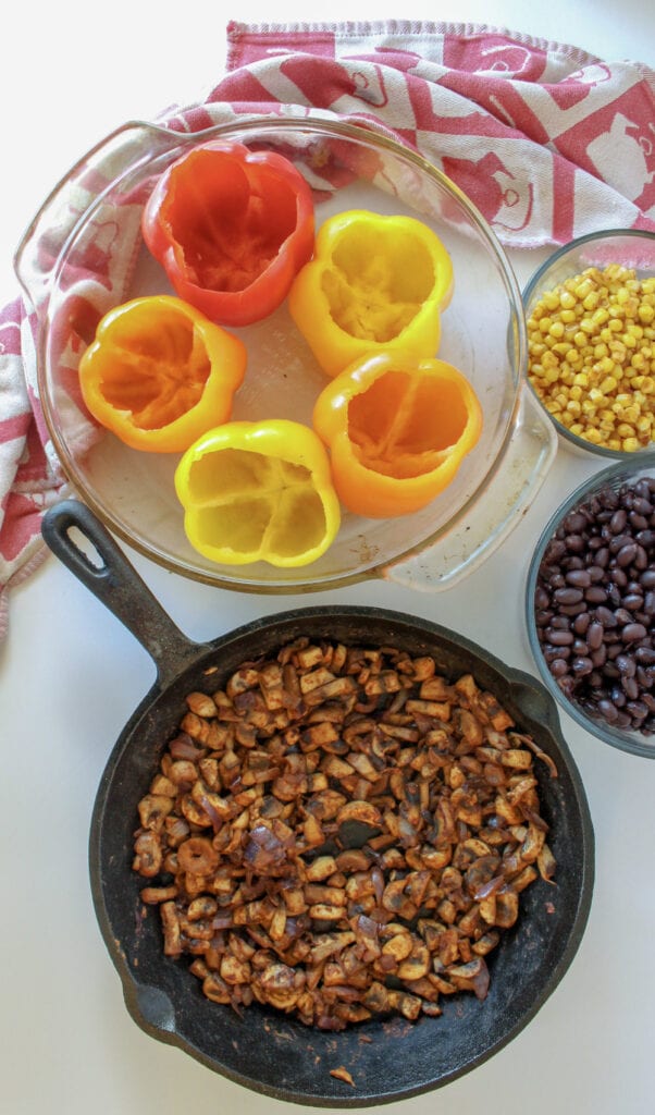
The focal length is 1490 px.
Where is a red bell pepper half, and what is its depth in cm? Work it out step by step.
Position in the image: (231, 230)
Edges: (218, 141), (246, 323)
Apparent size = √((246 − 218)² + (323 − 141)²) = 184 px
True size ≈ 9.1 cm
Depth = focal length × true size ÷ apparent size = 1490 × 9.1 ÷ 184 = 73.7 cm
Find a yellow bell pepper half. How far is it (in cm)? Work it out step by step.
Position in the image: (371, 289)
Edges: (301, 333), (441, 243)
Apparent size = √((441 − 301)² + (333 − 243)²) = 166 px
True size ≈ 8.2 cm
Depth = focal length × true size ÷ apparent size = 1490 × 8.2 ÷ 166 = 73.6 cm
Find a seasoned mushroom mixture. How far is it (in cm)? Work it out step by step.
Position in the image: (343, 833)
Edges: (139, 873), (554, 776)
Apparent size = √((554 − 139)² + (873 − 776)²) = 426 px
True size ≈ 22.1 cm
Depth = focal length × true size ÷ apparent size = 1490 × 22.1 ÷ 426 = 77.3 cm
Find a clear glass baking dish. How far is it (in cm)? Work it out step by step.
Position in the image: (282, 364)
Edges: (28, 230), (545, 475)
Apparent size = √((545 − 28)² + (475 − 230)²) = 572 px
True size ≈ 29.6 cm
Depth = focal length × true size ÷ apparent size = 1490 × 29.6 ÷ 572 = 77.1 cm
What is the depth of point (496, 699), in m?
0.78
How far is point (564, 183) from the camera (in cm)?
80.5
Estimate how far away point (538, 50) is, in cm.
81.5
